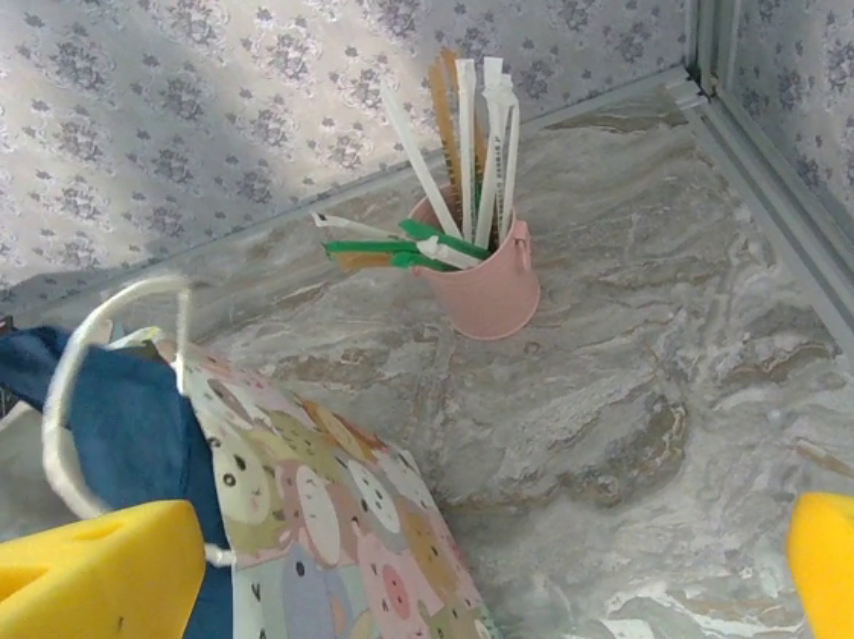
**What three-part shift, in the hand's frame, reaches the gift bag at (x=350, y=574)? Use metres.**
0.060 metres to the left; 0.141 metres down; 0.110 metres forward

